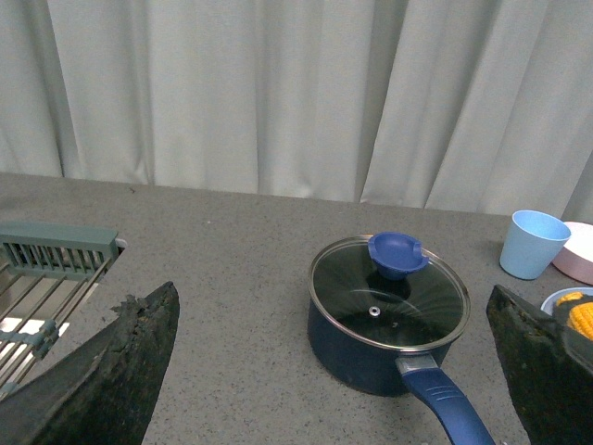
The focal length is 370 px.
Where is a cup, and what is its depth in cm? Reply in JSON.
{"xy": [528, 255], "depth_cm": 52.8}
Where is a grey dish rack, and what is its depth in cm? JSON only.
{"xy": [52, 263], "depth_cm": 60.9}
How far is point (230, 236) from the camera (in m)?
0.596
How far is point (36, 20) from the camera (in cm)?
58.9
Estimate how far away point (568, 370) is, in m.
0.072
